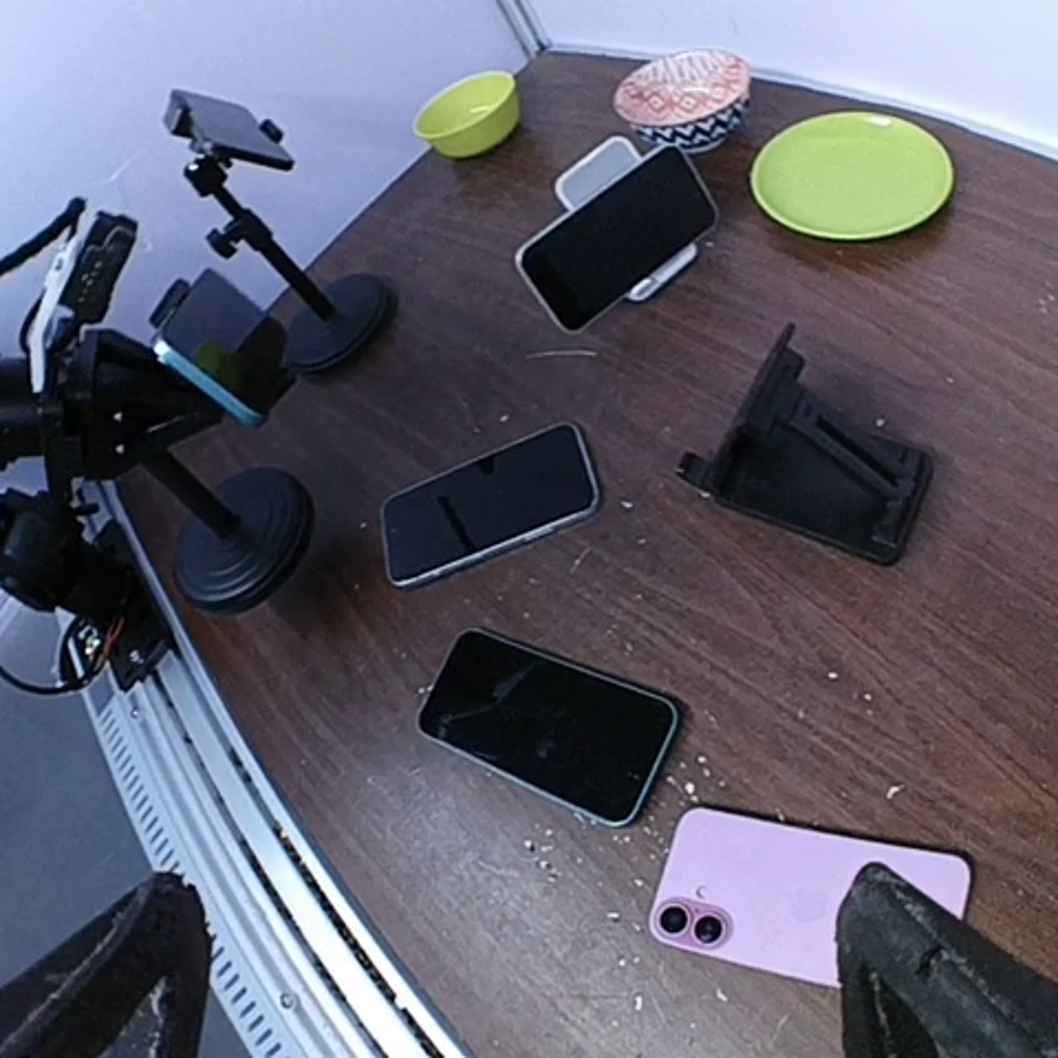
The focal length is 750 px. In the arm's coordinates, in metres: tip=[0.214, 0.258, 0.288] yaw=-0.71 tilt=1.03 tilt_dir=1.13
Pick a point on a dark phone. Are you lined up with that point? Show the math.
Dark phone: pixel (580, 737)
Where the gripper would land if lowered vertically: (757, 921)
Error right in the picture ≈ -0.082 m
Error up in the picture ≈ 0.105 m
Picture right, in the arm's axes = (cos(yaw), sin(yaw)) = (cos(-0.71), sin(-0.71)) = (0.758, -0.652)
Picture up, in the arm's axes = (-sin(yaw), cos(yaw)) = (0.652, 0.758)
Move = error right × picture right + error up × picture up = -0.082 × (0.758, -0.652) + 0.105 × (0.652, 0.758) = (0.006, 0.133) m
Target = tip + move = (0.214, 0.258) + (0.006, 0.133) = (0.220, 0.391) m
Distance to move = √(0.006² + 0.133²) = 0.133 m
Lined up (within 0.02 m)? 0.133 ≥ 0.02, so no
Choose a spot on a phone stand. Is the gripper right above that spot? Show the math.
Phone stand: pixel (776, 472)
Where the gripper would land if lowered vertically: (757, 921)
Error right in the picture ≈ 0.045 m
Error up in the picture ≈ 0.234 m
Picture right, in the arm's axes = (cos(yaw), sin(yaw)) = (cos(-0.71), sin(-0.71)) = (0.758, -0.652)
Picture up, in the arm's axes = (-sin(yaw), cos(yaw)) = (0.652, 0.758)
Move = error right × picture right + error up × picture up = 0.045 × (0.758, -0.652) + 0.234 × (0.652, 0.758) = (0.187, 0.148) m
Target = tip + move = (0.214, 0.258) + (0.187, 0.148) = (0.401, 0.406) m
Distance to move = √(0.187² + 0.148²) = 0.238 m
Lined up (within 0.02 m)? 0.238 ≥ 0.02, so no
